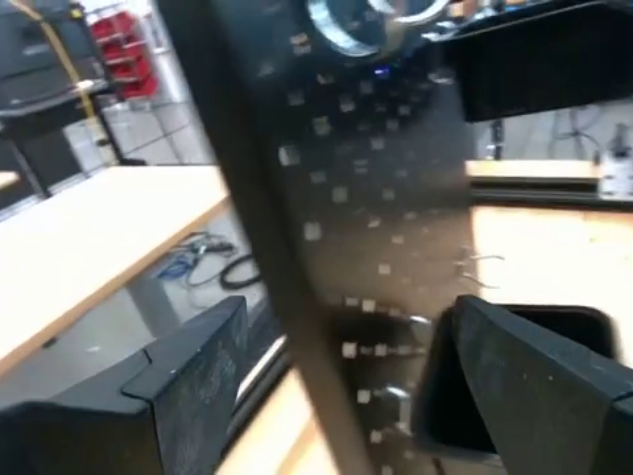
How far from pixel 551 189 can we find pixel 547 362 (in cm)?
69.6

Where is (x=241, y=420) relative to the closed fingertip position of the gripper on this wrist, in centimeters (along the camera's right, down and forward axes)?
(-8.4, 16.1, 31.1)

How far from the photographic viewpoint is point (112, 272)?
2.817ft

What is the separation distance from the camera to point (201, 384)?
0.072 meters

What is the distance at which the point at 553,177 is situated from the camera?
70.0 cm

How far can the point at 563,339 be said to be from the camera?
78mm

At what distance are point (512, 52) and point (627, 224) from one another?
468mm

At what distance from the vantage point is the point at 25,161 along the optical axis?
96.52 inches

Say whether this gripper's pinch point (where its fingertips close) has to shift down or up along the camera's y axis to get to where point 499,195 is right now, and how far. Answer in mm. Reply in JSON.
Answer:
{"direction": "up", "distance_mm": 88}

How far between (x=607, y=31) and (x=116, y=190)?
4.462 ft

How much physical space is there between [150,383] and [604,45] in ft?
0.856

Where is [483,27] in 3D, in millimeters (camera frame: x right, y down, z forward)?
(99, -125, 252)

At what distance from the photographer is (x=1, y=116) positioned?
2.341 metres

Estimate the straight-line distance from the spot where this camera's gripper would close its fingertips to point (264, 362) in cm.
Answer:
39.9

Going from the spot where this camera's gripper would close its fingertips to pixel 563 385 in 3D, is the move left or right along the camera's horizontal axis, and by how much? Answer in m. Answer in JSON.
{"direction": "right", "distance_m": 0.029}

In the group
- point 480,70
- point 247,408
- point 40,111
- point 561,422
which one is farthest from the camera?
point 40,111

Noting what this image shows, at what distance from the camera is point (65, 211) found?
4.140 ft

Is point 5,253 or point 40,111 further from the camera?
point 40,111

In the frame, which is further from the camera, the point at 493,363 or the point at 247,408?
the point at 247,408

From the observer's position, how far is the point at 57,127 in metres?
2.509

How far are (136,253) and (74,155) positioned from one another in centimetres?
250.3

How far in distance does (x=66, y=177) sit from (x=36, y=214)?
1.831 metres

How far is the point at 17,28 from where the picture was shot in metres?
2.295

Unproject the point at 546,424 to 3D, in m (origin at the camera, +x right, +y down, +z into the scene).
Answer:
(0.039, 0.032, 0.072)

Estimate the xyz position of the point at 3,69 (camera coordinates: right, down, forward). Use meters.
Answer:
(-1.689, -0.907, 2.299)

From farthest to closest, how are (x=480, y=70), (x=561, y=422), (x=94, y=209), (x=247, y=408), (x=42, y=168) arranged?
1. (x=42, y=168)
2. (x=94, y=209)
3. (x=247, y=408)
4. (x=480, y=70)
5. (x=561, y=422)

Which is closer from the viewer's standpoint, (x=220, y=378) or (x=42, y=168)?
(x=220, y=378)
